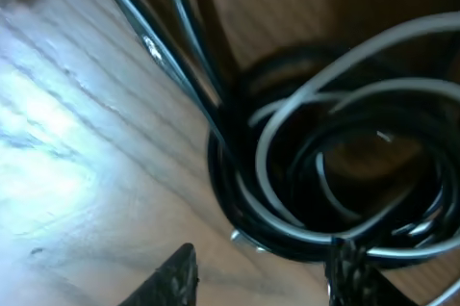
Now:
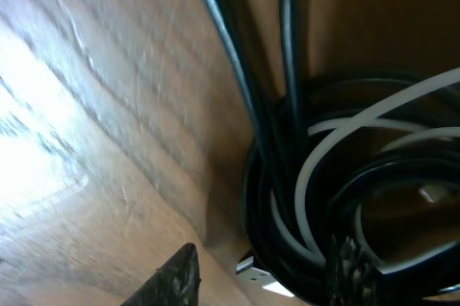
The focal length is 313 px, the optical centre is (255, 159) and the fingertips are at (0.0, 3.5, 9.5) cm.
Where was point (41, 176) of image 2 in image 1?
[59, 178]
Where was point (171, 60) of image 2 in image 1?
[140, 67]
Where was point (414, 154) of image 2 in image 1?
[347, 115]
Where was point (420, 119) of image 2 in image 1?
[346, 86]
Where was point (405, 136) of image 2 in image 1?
[339, 102]
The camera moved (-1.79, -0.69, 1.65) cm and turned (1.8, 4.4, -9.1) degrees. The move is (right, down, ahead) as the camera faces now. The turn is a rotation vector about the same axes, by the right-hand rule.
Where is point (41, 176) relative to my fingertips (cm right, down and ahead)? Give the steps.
Same point in image 1: (59, 178)
Lens distortion: small
With the camera's turn undone = (59, 178) rotated by (-1.8, -4.4, 9.1) degrees = (22, 154)
Shift in y = 154 - 176 = -22 px
Pixels from centre = 154 - 159 = -5 px
Depth = (focal length * move down - pixels from centre * move ahead) / shift = (313 * (-0.69) - (-5) * 1.65) / (-22) = (-215.97 - (-8.25)) / (-22) = -207.72 / (-22) = 9.4 cm
Right of the camera = (x - centre x) * depth / focal length = (41 - 255) * 9.4 / 313 = -6.4 cm
Down from the camera = (y - centre y) * depth / focal length = (176 - 159) * 9.4 / 313 = 0.5 cm
From the fingertips = (right, down, depth) - fingertips = (-6.4, 0.5, 9.4) - (0.0, 3.5, 9.5) = (-6.4, -3.0, -0.1) cm
Between the fingers? no
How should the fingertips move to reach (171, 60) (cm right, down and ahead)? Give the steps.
Same point in image 1: (140, 67)
Lens distortion: small
With the camera's turn undone = (140, 67) rotated by (-1.8, -4.4, 9.1) degrees = (129, 56)
Shift in x = 129 - 171 = -42 px
Pixels from centre = 129 - 255 = -126 px
Depth = (focal length * move right - pixels from centre * move ahead) / shift = (313 * (-1.79) - (-126) * 1.65) / (-42) = (-560.27 - (-207.9)) / (-42) = -352.37 / (-42) = 8.4 cm
Right of the camera = (x - centre x) * depth / focal length = (171 - 255) * 8.4 / 313 = -2.3 cm
Down from the camera = (y - centre y) * depth / focal length = (60 - 159) * 8.4 / 313 = -2.7 cm
From the fingertips = (right, down, depth) - fingertips = (-2.3, -2.7, 8.4) - (0.0, 3.5, 9.5) = (-2.3, -6.2, -1.1) cm
Between the fingers? no
